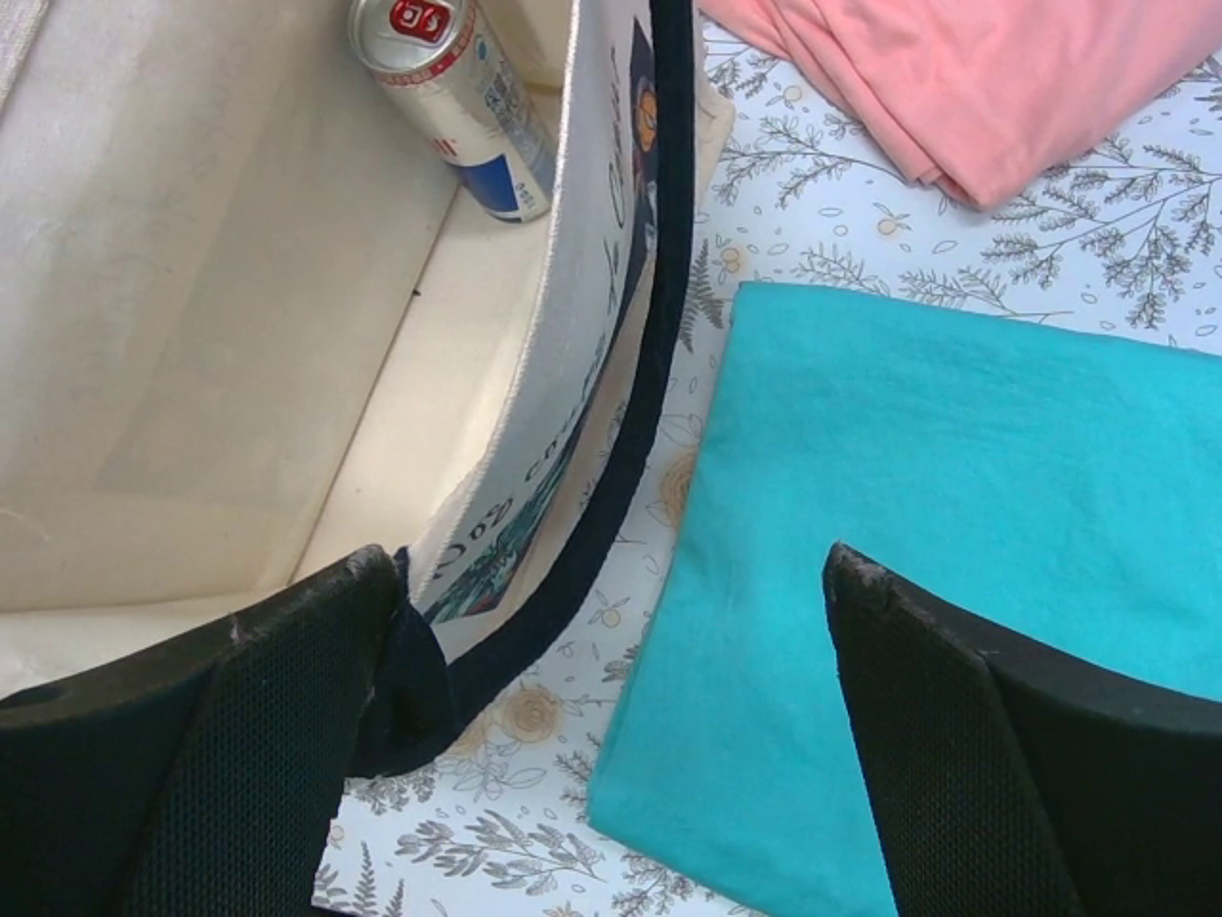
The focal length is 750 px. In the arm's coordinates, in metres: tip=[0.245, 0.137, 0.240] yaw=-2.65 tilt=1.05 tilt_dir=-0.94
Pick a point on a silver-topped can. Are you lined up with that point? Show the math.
Silver-topped can: pixel (434, 56)
Going straight down, the gripper lands at: (713, 580)
Gap right in the image ~ -0.092 m
Gap up in the image ~ 0.198 m
Image right, in the arm's axes = (cos(yaw), sin(yaw)) = (cos(-2.65), sin(-2.65)) = (-0.882, -0.472)
Image up, in the arm's axes = (-sin(yaw), cos(yaw)) = (0.472, -0.882)
Move = gap right * image right + gap up * image up = -0.092 * (-0.882, -0.472) + 0.198 * (0.472, -0.882) = (0.175, -0.131) m
Target = tip + move = (0.245, 0.137) + (0.175, -0.131) = (0.420, 0.006) m
Distance to move = sqrt(0.175**2 + (-0.131)**2) = 0.219 m
Lined up (within 0.02 m)? 0.219 >= 0.02, so no
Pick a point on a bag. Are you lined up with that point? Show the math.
Bag: pixel (264, 373)
Going straight down, the gripper lands at: (713, 580)
Gap right in the image ~ -0.189 m
Gap up in the image ~ 0.089 m
Image right, in the arm's axes = (cos(yaw), sin(yaw)) = (cos(-2.65), sin(-2.65)) = (-0.882, -0.472)
Image up, in the arm's axes = (-sin(yaw), cos(yaw)) = (0.472, -0.882)
Move = gap right * image right + gap up * image up = -0.189 * (-0.882, -0.472) + 0.089 * (0.472, -0.882) = (0.209, 0.011) m
Target = tip + move = (0.245, 0.137) + (0.209, 0.011) = (0.454, 0.148) m
Distance to move = sqrt(0.209**2 + 0.011**2) = 0.209 m
Lined up (within 0.02 m)? 0.209 >= 0.02, so no
